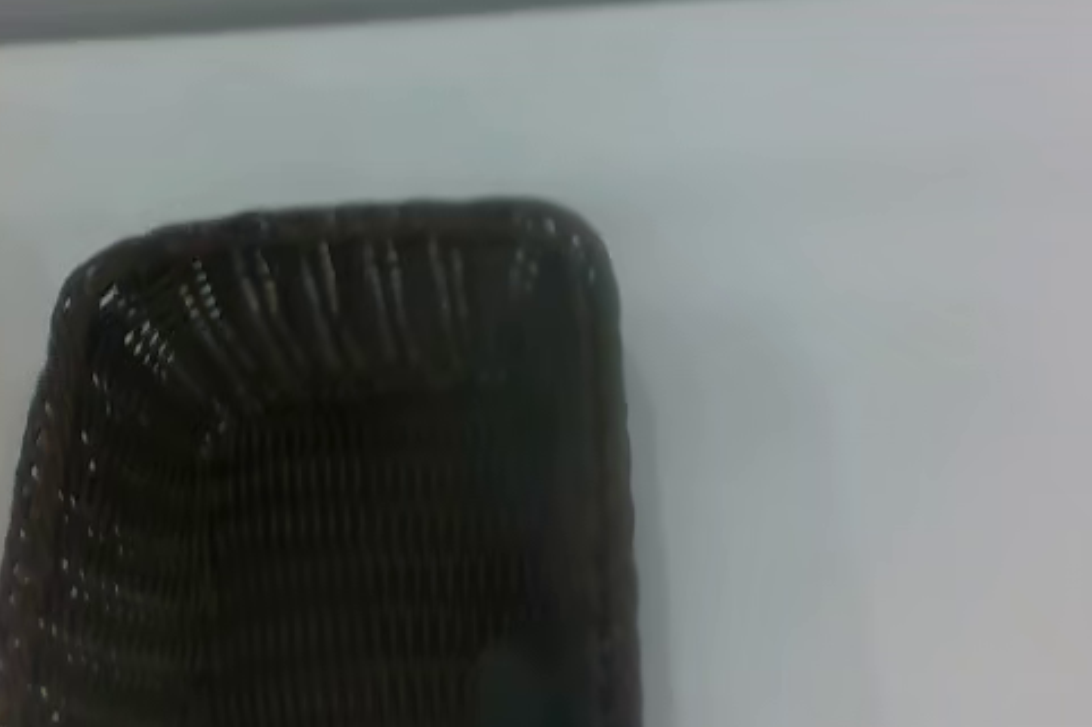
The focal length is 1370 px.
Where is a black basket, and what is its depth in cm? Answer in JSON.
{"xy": [325, 485], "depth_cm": 54.2}
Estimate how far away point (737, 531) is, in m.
0.511
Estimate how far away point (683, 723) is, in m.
0.480
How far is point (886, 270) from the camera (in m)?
0.555
